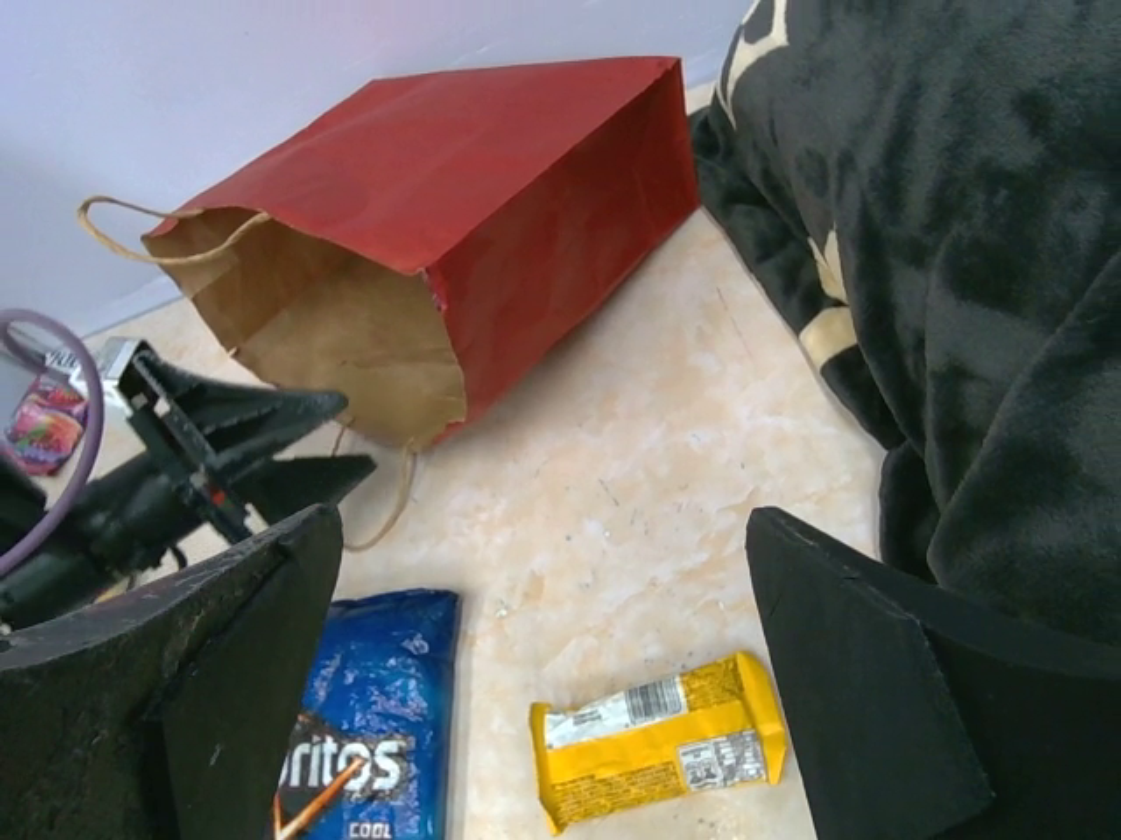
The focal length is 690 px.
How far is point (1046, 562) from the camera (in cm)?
21.6
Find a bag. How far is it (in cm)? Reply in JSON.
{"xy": [398, 258], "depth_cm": 32.9}
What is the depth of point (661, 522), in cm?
42.0
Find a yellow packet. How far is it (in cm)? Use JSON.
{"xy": [697, 730], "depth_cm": 33.9}
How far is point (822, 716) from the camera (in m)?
0.110
